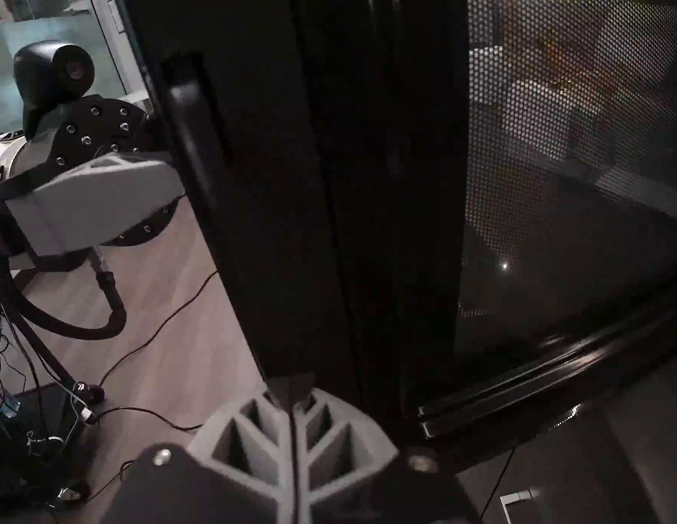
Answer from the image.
**How far is point 560,295 away from point 450,397 in centimetres? Leave out the unit.**
6.6

**Say the depth of point 560,295. Answer in centimetres. Leave out the unit.**
16.2

**Point 43,308 from point 128,353, distance in centimetres? Leave out the unit.**
98.0

